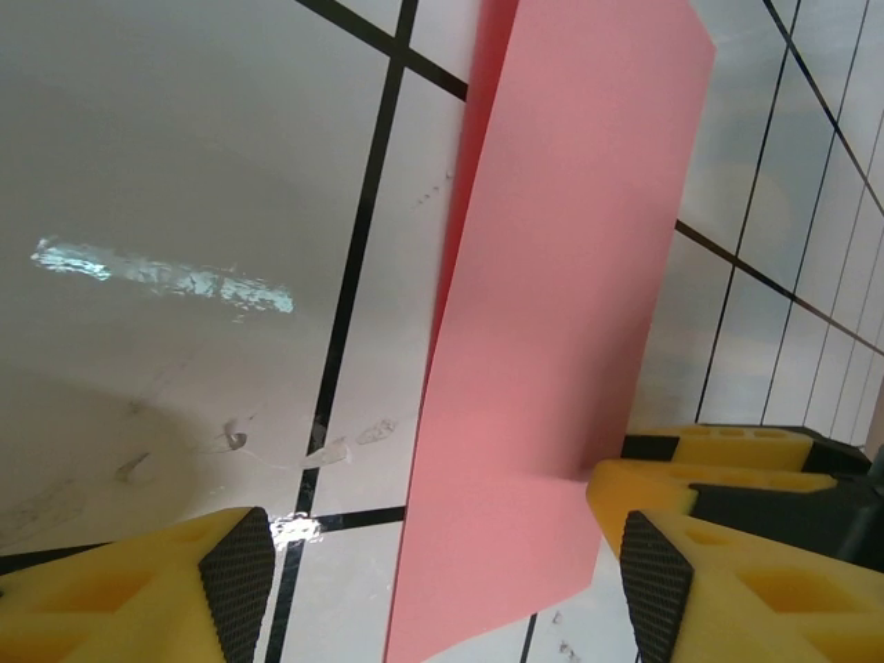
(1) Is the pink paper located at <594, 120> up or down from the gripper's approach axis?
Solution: up
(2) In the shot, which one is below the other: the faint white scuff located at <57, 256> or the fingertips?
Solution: the fingertips
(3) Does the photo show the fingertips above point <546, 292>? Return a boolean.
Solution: false
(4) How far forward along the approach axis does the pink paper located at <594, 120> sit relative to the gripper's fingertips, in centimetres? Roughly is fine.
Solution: 10 centimetres
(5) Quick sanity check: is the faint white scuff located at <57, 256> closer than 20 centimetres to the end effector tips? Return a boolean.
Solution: true
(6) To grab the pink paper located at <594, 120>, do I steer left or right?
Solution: right
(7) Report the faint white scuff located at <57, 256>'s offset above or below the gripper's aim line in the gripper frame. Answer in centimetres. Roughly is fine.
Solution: 5 centimetres up
